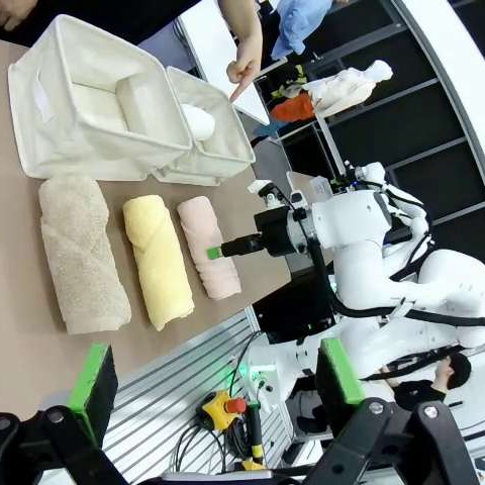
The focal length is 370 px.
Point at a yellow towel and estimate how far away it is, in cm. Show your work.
Position in the image: (148, 222)
Edges: (142, 197), (173, 317)
Size in the image = sqrt((173 - 142)^2 + (317 - 197)^2) = 124 px
Actual size: about 20.2 cm
Depth = focal length * actual size / size in the image = 370 * 20.2 / 124 = 60.3 cm
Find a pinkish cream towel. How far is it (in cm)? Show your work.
Position in the image: (217, 273)
Edges: (190, 200), (227, 297)
Size in the image = sqrt((227 - 190)^2 + (297 - 200)^2) = 104 px
Actual size: about 21.5 cm
Depth = focal length * actual size / size in the image = 370 * 21.5 / 104 = 76.5 cm
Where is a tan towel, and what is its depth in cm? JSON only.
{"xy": [92, 297], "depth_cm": 42.2}
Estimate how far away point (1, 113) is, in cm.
46.3
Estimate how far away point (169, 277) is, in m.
0.575
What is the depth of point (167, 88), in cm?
66.1
